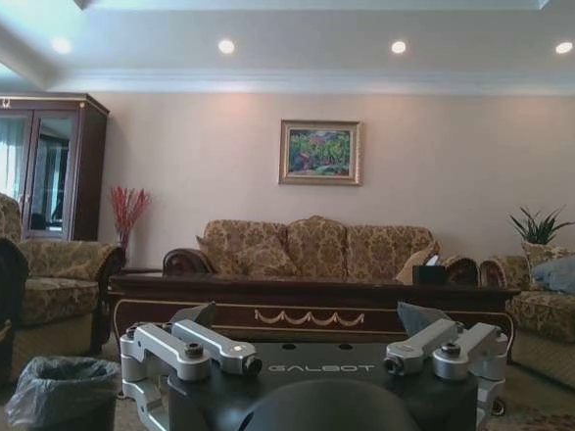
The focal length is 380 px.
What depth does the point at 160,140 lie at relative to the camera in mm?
3789

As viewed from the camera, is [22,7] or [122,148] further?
[122,148]

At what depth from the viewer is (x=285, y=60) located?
3.615 metres

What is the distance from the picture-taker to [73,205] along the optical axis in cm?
333.3

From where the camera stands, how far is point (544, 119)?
3642mm

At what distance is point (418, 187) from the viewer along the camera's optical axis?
142.17 inches

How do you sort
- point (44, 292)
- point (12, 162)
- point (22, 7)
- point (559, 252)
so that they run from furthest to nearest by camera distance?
point (12, 162)
point (22, 7)
point (559, 252)
point (44, 292)

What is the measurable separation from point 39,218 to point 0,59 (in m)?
1.425

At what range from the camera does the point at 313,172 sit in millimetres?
3675

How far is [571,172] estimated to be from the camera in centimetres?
356.1

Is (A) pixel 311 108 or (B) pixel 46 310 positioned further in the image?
(A) pixel 311 108

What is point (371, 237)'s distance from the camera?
327.9cm

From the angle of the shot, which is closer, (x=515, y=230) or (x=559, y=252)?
(x=559, y=252)

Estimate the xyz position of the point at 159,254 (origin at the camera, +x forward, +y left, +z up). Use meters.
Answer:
(3.638, 1.223, -0.369)

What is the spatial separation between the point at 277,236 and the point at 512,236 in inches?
85.76

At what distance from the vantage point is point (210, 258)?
2850 millimetres

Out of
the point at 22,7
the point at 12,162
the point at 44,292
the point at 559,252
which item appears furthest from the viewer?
the point at 12,162

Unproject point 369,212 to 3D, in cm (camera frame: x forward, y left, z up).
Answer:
(360.7, -77.4, 3.3)

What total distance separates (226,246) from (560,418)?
2.480m

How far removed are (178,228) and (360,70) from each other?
7.681 ft

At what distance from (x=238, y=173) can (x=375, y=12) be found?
5.928 ft

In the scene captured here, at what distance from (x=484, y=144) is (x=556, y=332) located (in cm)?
233.0

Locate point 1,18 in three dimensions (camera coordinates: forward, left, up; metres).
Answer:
(3.090, 2.303, 1.591)
